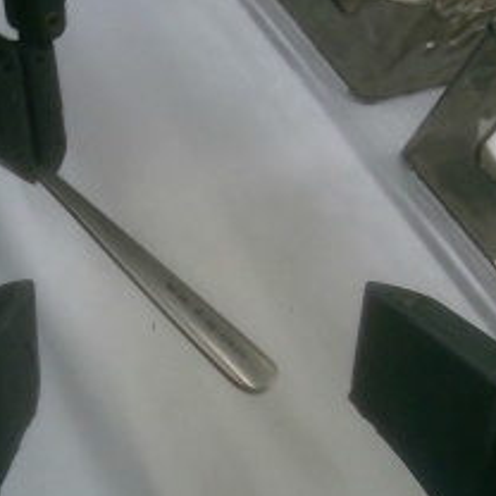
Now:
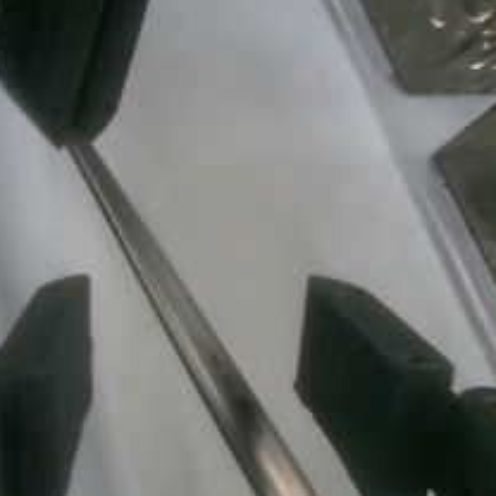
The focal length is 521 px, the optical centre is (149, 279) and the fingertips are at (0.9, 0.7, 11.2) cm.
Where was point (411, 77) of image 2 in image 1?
[365, 88]
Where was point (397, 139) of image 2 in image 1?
[363, 146]
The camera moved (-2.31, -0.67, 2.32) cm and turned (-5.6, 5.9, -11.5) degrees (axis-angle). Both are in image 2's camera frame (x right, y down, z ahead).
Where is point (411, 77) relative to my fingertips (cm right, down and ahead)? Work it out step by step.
Match in image 1: (365, 88)
Lens distortion: small
Without the rotation = (365, 88) rotated by (5.6, -5.9, 11.5) degrees = (349, 80)
Disparity in x = 349 - 411 = -62 px
Pixels from centre = 349 - 149 = 200 px
Depth = (focal length × move right - pixels from centre × move ahead) / disparity = (521 × (-2.31) - 200 × 2.32) / (-62) = (-1203.51 - 464) / (-62) = -1667.51 / (-62) = 26.9 cm
Right of the camera ≈ 13.7 cm
Down from the camera ≈ -10.5 cm
From the fingertips = (right, down, depth) - fingertips = (13.7, -10.5, 26.9) - (0.9, 0.7, 11.2) = (12.8, -11.2, 15.7) cm
Between the fingers? no
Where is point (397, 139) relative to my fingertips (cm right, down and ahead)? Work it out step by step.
Match in image 1: (363, 146)
Lens distortion: small
Without the rotation = (363, 146) rotated by (5.6, -5.9, 11.5) degrees = (334, 137)
Disparity in x = 334 - 397 = -63 px
Pixels from centre = 334 - 149 = 185 px
Depth = (focal length × move right - pixels from centre × move ahead) / disparity = (521 × (-2.31) - 185 × 2.32) / (-63) = (-1203.51 - 429.2) / (-63) = -1632.71 / (-63) = 25.9 cm
Right of the camera = (x - centre x) × depth / focal length = (397 - 149) × 25.9 / 521 = 12.3 cm
Down from the camera = (y - centre y) × depth / focal length = (139 - 279) × 25.9 / 521 = -7.0 cm
From the fingertips = (right, down, depth) - fingertips = (12.3, -7.0, 25.9) - (0.9, 0.7, 11.2) = (11.4, -7.7, 14.7) cm
Between the fingers? no
